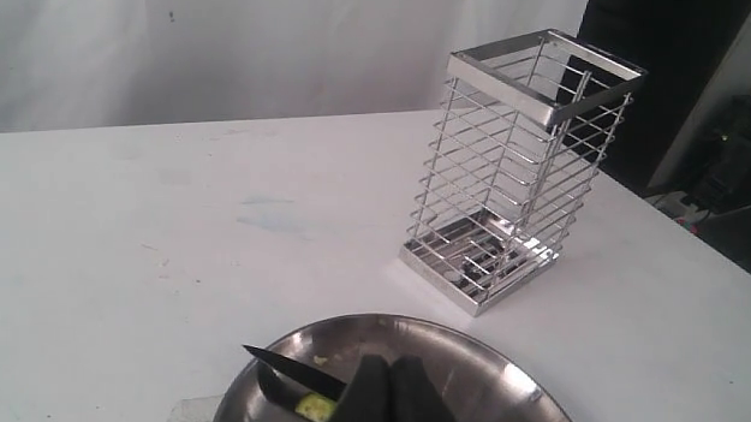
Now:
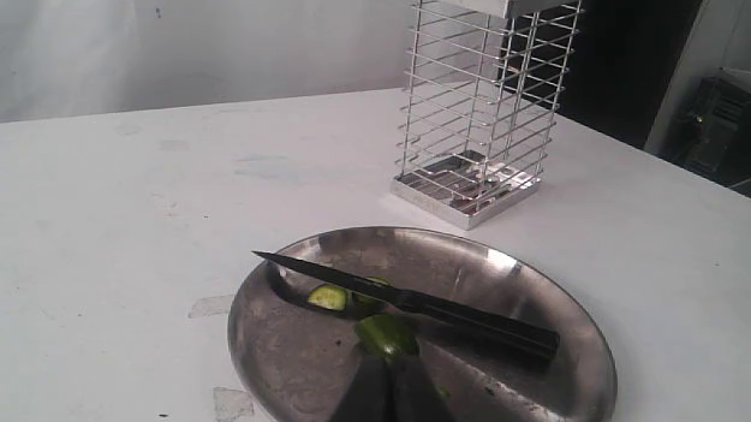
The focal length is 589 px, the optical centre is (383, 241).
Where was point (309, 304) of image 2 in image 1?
[297, 415]
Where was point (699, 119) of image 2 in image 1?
[724, 138]
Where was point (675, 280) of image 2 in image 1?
[686, 403]
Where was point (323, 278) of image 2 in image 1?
[313, 387]
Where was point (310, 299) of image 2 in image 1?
[298, 409]
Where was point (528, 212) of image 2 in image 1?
[540, 294]
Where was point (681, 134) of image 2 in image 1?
[703, 150]
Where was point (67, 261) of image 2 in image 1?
[44, 336]
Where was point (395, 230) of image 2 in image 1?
[398, 319]
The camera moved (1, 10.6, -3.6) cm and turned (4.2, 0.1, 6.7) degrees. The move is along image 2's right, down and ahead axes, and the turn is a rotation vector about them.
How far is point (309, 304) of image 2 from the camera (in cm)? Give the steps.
Match in image 1: (297, 415)
Lens distortion: small
With the camera's turn undone = (297, 415) rotated by (-4.2, -0.1, -6.7) degrees = (318, 472)
Parallax in y = 472 − 304 = 168 px
Pixels from centre = 472 − 241 = 231 px
Depth = (focal length × move down − pixels from centre × move ahead) ÷ parallax = (589 × 10.6 − 231 × (-3.6)) ÷ 168 = (6243.4 − (-831.6)) ÷ 168 = 7075 ÷ 168 = 42.1 cm
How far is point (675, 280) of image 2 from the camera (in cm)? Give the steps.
Match in image 1: (686, 403)
Lens distortion: small
With the camera's turn undone = (686, 403) rotated by (-4.2, -0.1, -6.7) degrees = (711, 413)
Parallax in y = 413 − 280 = 133 px
Pixels from centre = 413 − 241 = 172 px
Depth = (focal length × move down − pixels from centre × move ahead) ÷ parallax = (589 × 10.6 − 172 × (-3.6)) ÷ 133 = (6243.4 − (-619.2)) ÷ 133 = 6862.6 ÷ 133 = 51.6 cm
